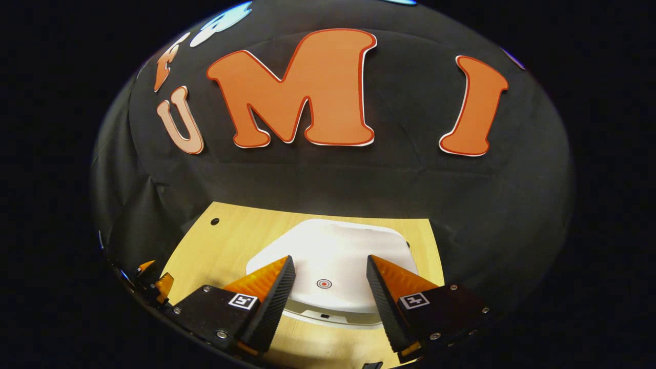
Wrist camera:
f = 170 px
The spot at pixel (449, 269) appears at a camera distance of 19.8in.
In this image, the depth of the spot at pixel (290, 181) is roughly 18.8in.
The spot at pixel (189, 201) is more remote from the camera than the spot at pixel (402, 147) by 12.8in.
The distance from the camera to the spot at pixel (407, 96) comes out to 8.7in.
